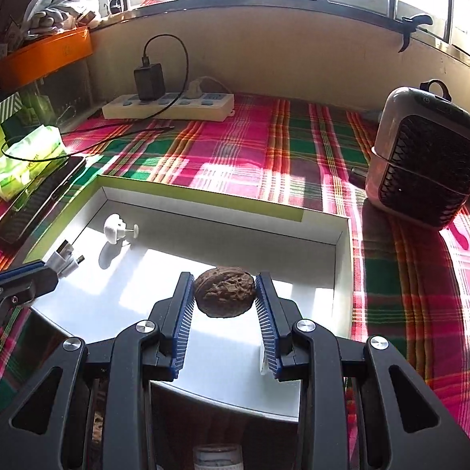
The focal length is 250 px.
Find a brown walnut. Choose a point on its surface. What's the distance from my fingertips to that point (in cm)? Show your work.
Where the fingertips would meet: at (224, 285), depth ≈ 12.9 cm
Brown walnut: at (225, 294), depth ≈ 10.7 cm
Ahead = object depth - fingertip depth = 10.7 - 12.9 = -2.2 cm
Right of the fingertips ≈ 0.0 cm
Down from the fingertips ≈ -0.2 cm
Straight-line distance = √(ahead² + right² + down²) = √((-2.2)² + 0.0² + (-0.2)²) = 2.2 cm
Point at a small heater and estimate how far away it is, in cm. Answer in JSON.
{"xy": [429, 173], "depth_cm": 16.3}
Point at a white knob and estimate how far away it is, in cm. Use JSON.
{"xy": [114, 227], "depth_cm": 20.0}
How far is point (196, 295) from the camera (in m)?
0.11
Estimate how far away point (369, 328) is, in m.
0.15
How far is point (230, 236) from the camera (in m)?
0.21
